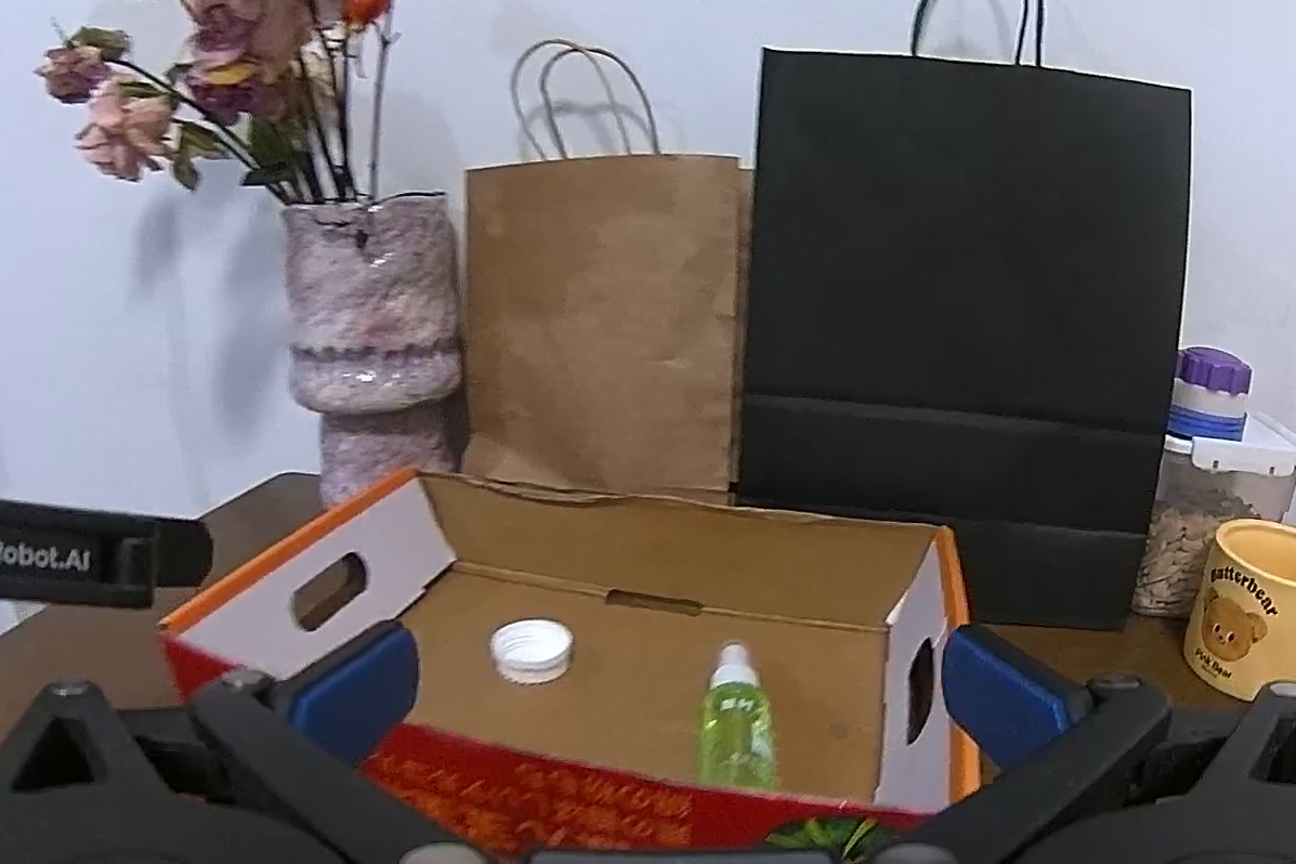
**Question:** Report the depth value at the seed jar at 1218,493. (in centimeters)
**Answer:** Approximately 41.7 centimeters.

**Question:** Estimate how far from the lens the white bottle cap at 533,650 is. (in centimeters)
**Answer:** Close to 40.4 centimeters.

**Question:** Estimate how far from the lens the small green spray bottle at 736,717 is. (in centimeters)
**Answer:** The depth is 33.6 centimeters.

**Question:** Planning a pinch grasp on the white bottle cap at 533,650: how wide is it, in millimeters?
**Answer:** About 44 millimeters.

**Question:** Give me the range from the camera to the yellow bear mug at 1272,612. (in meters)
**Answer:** Somewhere near 0.343 meters.

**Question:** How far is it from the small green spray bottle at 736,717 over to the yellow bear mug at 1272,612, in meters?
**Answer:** About 0.296 meters apart.

